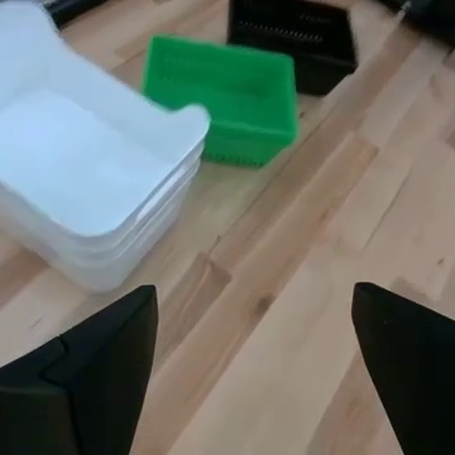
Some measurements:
[INFO] Image up/down needed from the tool axis for the green basket @ (234, 80): up
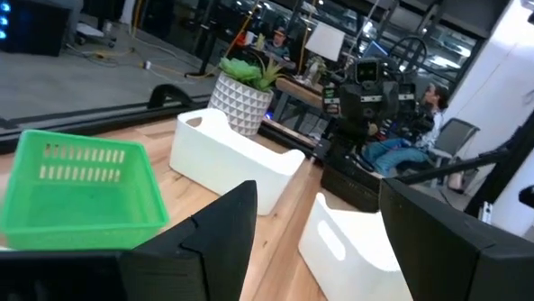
[INFO] Image up/down needed from the tool axis for the green basket @ (85, 205): down
